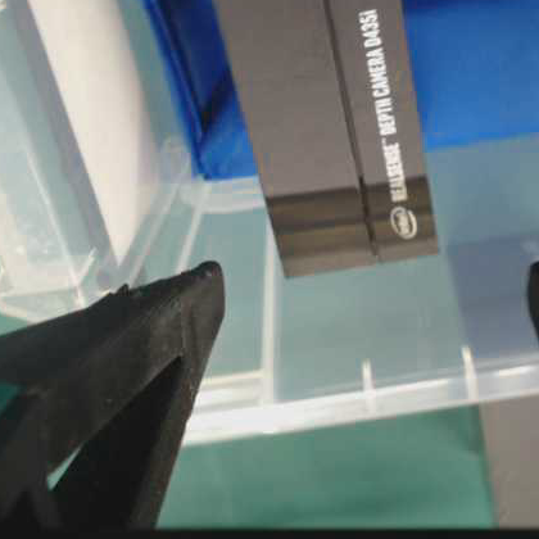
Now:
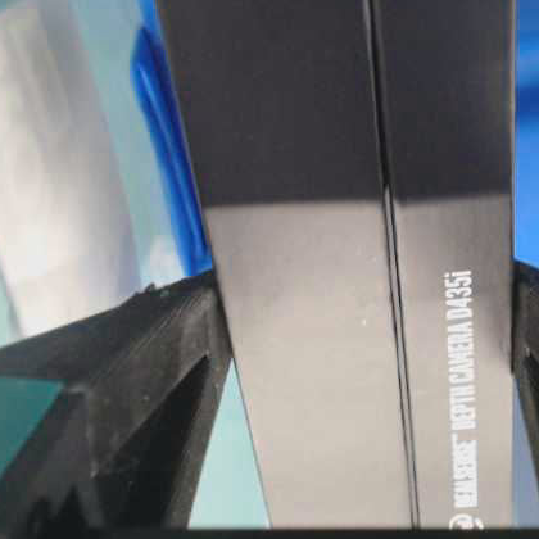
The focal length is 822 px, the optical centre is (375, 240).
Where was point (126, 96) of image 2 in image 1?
[132, 1]
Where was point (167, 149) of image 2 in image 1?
[165, 43]
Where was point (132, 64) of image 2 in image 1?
out of view
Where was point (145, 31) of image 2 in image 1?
out of view
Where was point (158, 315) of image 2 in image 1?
on the gripper
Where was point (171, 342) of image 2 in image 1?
on the gripper
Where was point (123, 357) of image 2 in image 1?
on the gripper
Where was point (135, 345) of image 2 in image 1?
on the gripper
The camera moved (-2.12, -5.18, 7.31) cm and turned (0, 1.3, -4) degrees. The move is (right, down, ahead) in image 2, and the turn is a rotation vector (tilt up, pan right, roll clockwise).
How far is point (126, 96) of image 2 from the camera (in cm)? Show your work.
Same point in image 1: (132, 1)
Lens distortion: small
Without the rotation = (132, 1) rotated by (0, -1.3, 4) degrees = (129, -18)
Parallax in y = -18 − 96 = -114 px
Pixels from centre = -18 − 240 = -258 px
Depth = (focal length × move down − pixels from centre × move ahead) / parallax = (822 × (-5.18) − (-258) × 7.31) / (-114) = (-4257.96 − (-1885.98)) / (-114) = -2371.98 / (-114) = 20.8 cm
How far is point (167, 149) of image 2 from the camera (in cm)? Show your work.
Same point in image 1: (165, 43)
Lens distortion: small
Without the rotation = (165, 43) rotated by (0, -1.3, 4) degrees = (159, 27)
Parallax in y = 27 − 149 = -122 px
Pixels from centre = 27 − 240 = -213 px
Depth = (focal length × move down − pixels from centre × move ahead) / parallax = (822 × (-5.18) − (-213) × 7.31) / (-122) = (-4257.96 − (-1557.03)) / (-122) = -2700.93 / (-122) = 22.1 cm
